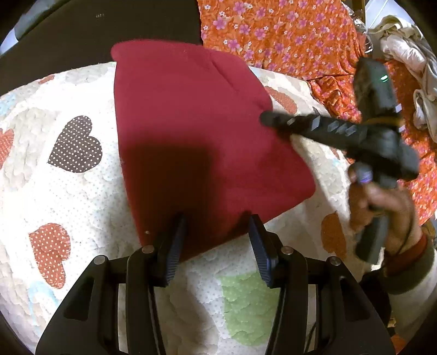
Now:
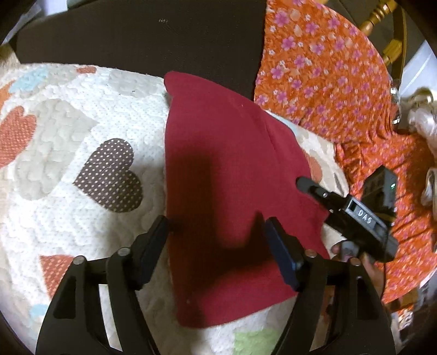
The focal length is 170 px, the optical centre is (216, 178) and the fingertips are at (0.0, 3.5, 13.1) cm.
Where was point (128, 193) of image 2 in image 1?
[90, 154]
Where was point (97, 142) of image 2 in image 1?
[62, 125]
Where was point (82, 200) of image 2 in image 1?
[55, 173]
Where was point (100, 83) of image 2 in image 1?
[59, 83]
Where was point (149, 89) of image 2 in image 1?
[100, 72]
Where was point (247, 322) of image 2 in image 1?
[231, 262]
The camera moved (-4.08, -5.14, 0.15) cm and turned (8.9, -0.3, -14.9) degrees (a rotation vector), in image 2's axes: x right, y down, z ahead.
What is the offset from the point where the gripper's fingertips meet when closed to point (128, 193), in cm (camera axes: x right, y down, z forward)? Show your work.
Same point in image 1: (90, 154)
Lens distortion: too large to triangulate
Depth ≈ 14.6 cm
Right of the camera ≈ -8.4 cm
Down from the camera ≈ 1.4 cm
Offset = (right, down, depth) - fingertips = (-8.4, 1.4, 14.6) - (0.0, 3.5, 13.1) = (-8.4, -2.1, 1.5) cm
Would the fingertips close on that exact spot? no
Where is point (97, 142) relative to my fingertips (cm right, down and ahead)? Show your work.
Same point in image 1: (62, 125)
Lens distortion: too large to triangulate
Depth ≈ 14.6 cm
Right of the camera ≈ -12.9 cm
Down from the camera ≈ -3.9 cm
Offset = (right, down, depth) - fingertips = (-12.9, -3.9, 14.6) - (0.0, 3.5, 13.1) = (-12.9, -7.4, 1.5) cm
Would the fingertips close on that exact spot? no
